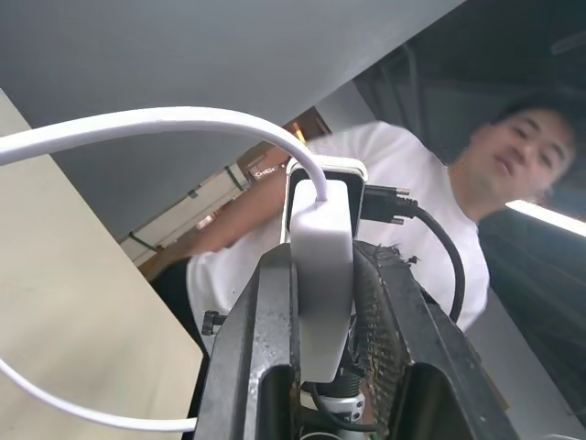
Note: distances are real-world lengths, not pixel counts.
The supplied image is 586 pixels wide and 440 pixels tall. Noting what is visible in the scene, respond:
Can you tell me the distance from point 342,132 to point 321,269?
0.76 meters

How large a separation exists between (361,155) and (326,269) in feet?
2.33

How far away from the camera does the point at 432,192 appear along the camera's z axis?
2.413 ft

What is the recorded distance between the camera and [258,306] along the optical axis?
70mm

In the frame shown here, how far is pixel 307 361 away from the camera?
11.1 centimetres

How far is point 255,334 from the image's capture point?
2.54 inches

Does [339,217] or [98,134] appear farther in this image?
[339,217]

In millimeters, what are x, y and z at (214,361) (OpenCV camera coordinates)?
(-13, 24, 61)

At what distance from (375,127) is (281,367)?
0.79 meters

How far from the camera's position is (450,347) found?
6.1 cm

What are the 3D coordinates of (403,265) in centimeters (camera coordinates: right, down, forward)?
(2.4, 1.0, 7.9)

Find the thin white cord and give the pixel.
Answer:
(138,124)

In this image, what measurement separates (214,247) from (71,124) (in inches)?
30.40

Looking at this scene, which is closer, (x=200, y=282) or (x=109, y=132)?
(x=109, y=132)

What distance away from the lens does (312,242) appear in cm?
8.6

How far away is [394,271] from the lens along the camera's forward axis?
0.08m

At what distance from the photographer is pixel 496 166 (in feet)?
2.21

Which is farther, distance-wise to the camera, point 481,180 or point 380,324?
point 481,180
